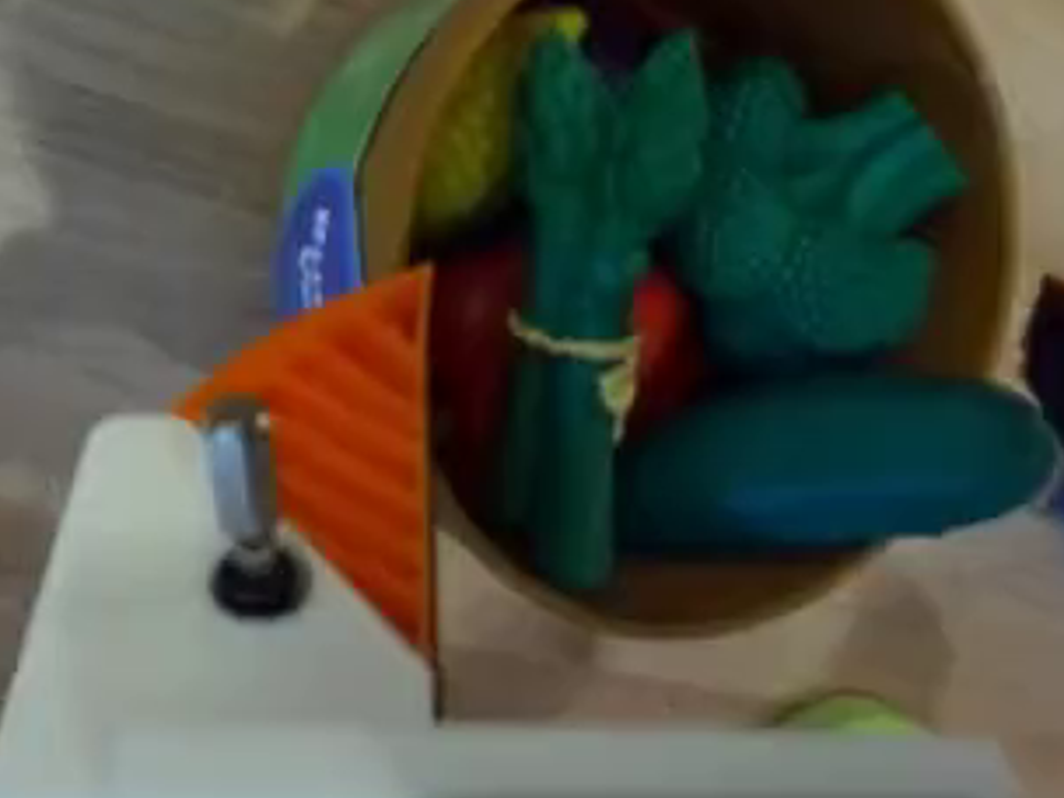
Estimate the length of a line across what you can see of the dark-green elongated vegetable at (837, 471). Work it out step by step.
Physical size ≈ 3.1 cm
Opposite edges: (831, 378), (843, 542)
Size in the image = √((843 − 831)² + (542 − 378)²) = 164 px
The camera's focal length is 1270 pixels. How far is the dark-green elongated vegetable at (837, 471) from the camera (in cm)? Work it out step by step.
Distance = focal length × physical size / size in the image = 1270 × 3.1 / 164 = 24.0 cm
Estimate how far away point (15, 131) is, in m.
0.265
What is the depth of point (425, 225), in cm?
23.3
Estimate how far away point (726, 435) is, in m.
0.246
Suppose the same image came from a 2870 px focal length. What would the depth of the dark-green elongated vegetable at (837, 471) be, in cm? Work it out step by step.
Distance = focal length × physical size / size in the image = 2870 × 3.1 / 164 = 54.2 cm
